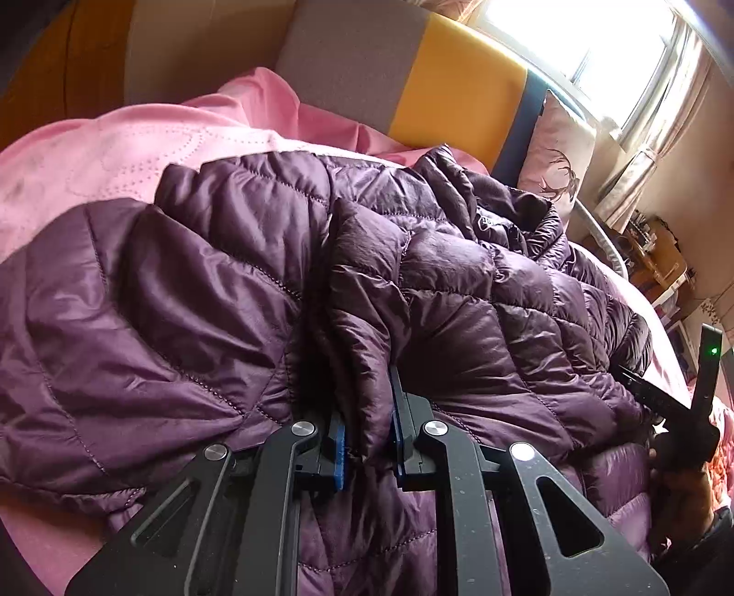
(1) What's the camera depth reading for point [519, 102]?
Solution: 64.4 cm from the camera.
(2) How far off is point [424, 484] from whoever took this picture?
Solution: Point [424, 484] sits about 6.6 cm away.
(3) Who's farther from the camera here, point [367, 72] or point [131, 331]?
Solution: I think point [367, 72].
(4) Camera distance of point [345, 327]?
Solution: It's roughly 9.7 cm from the lens.
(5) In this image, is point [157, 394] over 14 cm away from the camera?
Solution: No.
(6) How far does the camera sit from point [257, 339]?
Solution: I'd estimate 8.9 cm.
